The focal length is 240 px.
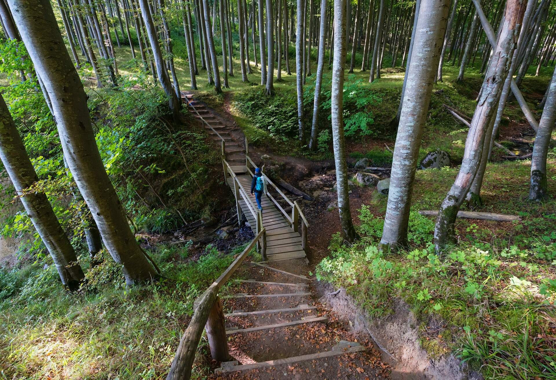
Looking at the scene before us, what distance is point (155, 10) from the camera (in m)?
20.5

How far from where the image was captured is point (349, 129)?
527 inches

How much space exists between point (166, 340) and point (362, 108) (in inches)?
588

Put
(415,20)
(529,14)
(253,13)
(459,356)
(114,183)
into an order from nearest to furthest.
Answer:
(459,356) → (529,14) → (114,183) → (415,20) → (253,13)

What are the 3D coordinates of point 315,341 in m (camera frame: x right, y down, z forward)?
(0.59, 2.36, 3.67)

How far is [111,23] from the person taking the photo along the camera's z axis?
16.3 m

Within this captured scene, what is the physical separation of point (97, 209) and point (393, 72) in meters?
23.9

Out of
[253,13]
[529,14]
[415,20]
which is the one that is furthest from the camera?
[253,13]

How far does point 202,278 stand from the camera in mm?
5051

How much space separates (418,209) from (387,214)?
3.19 metres

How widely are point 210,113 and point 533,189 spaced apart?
51.2 feet

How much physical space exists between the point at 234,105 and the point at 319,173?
8569mm

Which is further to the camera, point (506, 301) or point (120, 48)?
point (120, 48)

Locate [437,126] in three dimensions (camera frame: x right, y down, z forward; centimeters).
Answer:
(941, -372, 1386)

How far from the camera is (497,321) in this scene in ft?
7.65

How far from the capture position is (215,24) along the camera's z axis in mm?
32312

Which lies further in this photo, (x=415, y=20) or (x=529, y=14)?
(x=415, y=20)

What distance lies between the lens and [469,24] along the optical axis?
21984mm

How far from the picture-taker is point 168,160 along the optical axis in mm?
11211

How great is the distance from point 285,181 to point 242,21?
1418cm

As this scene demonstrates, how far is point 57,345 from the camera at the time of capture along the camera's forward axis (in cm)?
315

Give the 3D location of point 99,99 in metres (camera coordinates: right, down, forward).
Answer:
(-8.49, -4.30, 11.20)

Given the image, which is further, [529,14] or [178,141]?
[178,141]
